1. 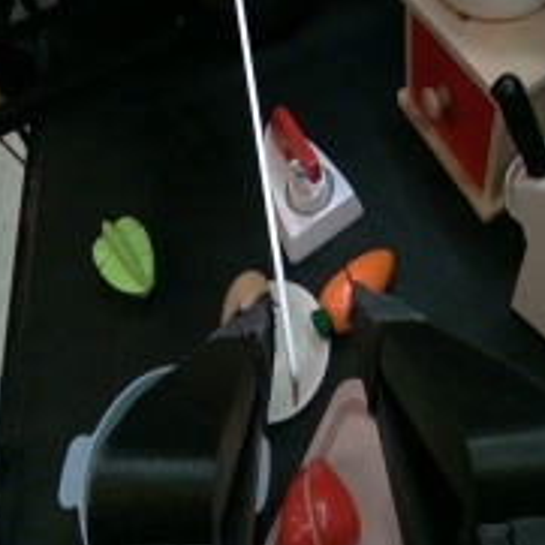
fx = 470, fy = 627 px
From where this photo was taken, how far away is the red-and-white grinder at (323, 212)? Roughly 43.2 centimeters.
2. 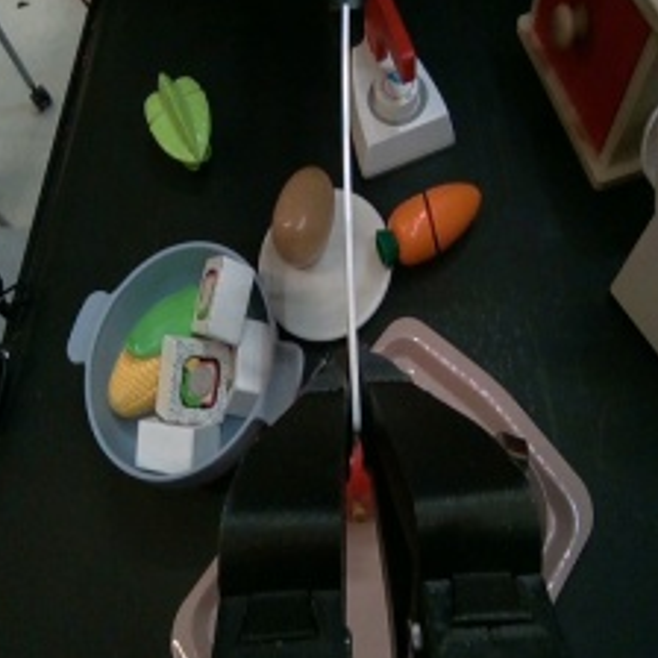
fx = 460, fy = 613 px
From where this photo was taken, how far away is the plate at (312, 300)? Roughly 33.6 centimeters.
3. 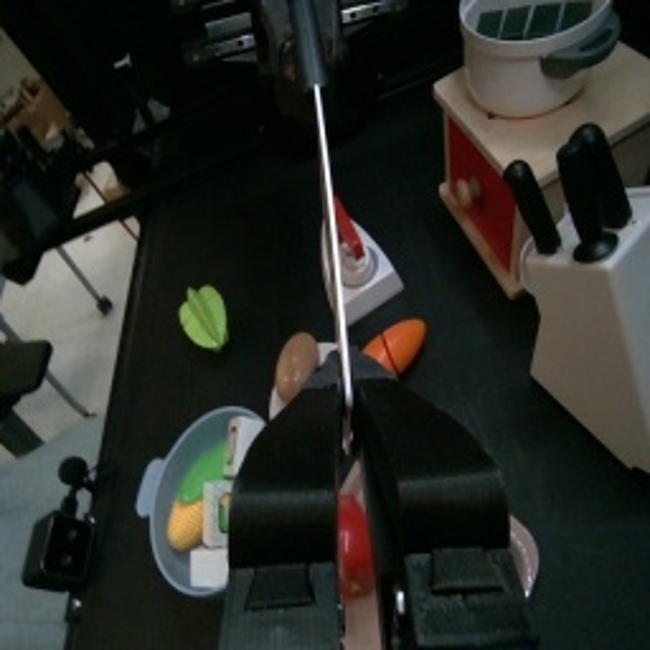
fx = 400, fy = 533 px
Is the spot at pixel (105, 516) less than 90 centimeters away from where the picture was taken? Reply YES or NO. YES.
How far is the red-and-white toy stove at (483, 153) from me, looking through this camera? Roughly 35.4 centimeters.
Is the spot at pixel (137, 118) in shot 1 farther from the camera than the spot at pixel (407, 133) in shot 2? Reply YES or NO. YES.
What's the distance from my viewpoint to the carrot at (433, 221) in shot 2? Roughly 31.8 centimeters.
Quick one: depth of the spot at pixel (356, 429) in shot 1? Roughly 36.4 centimeters.
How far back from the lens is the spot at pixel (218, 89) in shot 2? Roughly 44.1 centimeters.
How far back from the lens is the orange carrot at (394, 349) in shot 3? Roughly 37.5 centimeters.
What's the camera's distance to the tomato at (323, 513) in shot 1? Roughly 29.9 centimeters.
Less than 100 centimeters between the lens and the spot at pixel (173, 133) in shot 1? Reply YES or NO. YES.
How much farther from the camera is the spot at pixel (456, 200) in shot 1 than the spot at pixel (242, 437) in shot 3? 10.0 centimeters.
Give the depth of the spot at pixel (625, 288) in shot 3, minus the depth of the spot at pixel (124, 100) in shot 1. -39.3 centimeters.
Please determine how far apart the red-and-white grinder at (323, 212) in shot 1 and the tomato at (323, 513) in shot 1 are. Roughly 20.5 centimeters.
